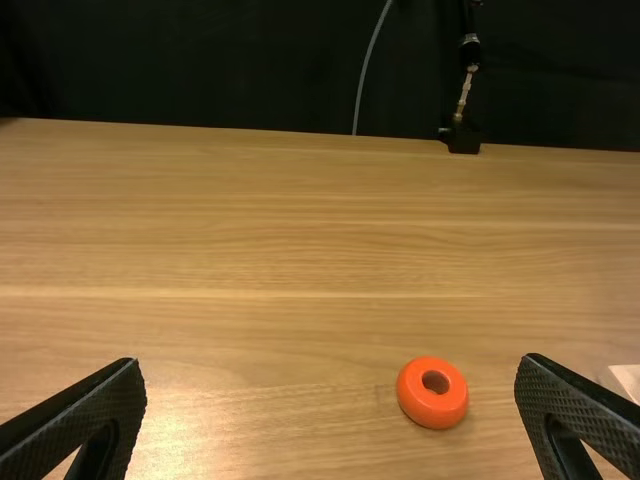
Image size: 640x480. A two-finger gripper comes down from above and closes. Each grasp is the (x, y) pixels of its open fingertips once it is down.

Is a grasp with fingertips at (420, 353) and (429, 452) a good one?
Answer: Yes

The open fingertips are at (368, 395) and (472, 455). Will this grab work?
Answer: No

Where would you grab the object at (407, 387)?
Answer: [[381, 373], [480, 427]]

